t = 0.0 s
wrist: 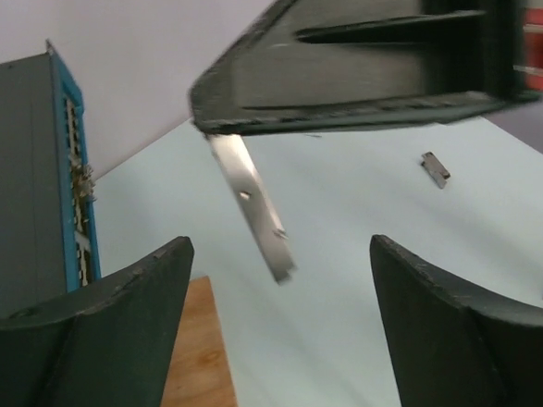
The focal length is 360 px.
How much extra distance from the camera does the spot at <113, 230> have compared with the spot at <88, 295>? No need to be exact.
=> 18 inches
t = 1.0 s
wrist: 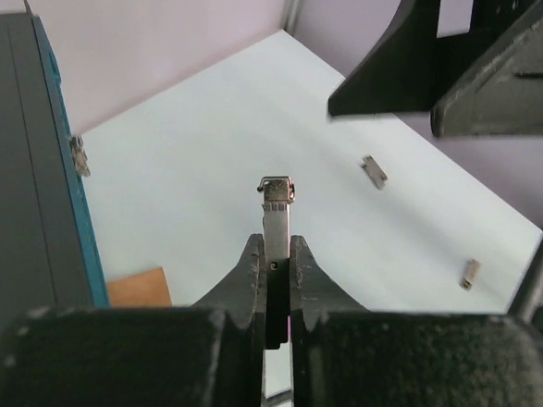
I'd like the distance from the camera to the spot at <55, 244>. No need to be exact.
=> 8 inches
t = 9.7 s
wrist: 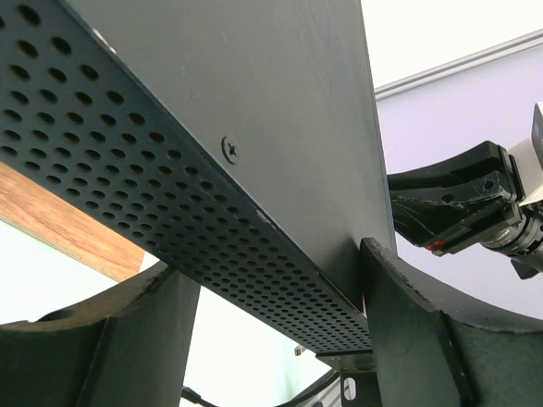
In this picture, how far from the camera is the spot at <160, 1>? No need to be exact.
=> 3 inches
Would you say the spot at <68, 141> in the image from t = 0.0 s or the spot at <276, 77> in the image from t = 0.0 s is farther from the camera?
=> the spot at <68, 141> in the image from t = 0.0 s
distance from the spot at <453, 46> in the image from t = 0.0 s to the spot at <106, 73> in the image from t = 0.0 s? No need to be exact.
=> 20 inches
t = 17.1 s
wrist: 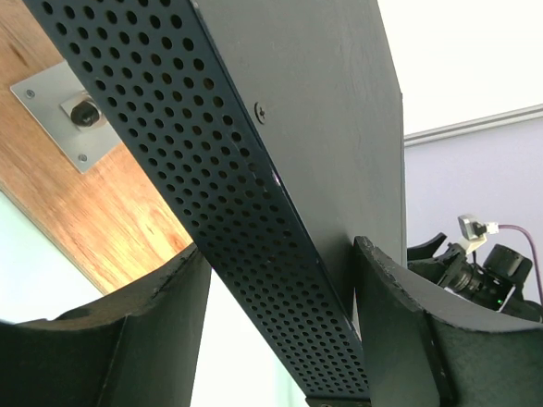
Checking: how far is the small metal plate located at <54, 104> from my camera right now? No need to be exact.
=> 14 inches
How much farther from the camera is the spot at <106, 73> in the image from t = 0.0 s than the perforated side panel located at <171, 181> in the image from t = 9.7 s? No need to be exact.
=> 17 inches
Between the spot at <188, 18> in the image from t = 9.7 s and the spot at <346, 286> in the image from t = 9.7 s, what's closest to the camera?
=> the spot at <188, 18> in the image from t = 9.7 s
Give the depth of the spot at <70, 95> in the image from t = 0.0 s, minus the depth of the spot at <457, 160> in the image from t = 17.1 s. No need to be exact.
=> -27 inches
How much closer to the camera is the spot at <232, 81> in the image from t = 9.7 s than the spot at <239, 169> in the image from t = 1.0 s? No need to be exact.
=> 20 inches
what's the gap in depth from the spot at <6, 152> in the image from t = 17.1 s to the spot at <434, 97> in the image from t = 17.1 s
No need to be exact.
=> 25 inches
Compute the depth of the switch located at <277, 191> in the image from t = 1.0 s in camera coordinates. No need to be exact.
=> 5 inches
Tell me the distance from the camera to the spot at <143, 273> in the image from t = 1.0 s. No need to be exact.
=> 19 inches
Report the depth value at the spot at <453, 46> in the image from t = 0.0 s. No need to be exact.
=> 4 inches
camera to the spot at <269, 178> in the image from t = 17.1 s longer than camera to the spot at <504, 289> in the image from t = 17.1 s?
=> no
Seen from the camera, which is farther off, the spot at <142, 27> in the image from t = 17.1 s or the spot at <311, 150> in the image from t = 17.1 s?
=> the spot at <311, 150> in the image from t = 17.1 s
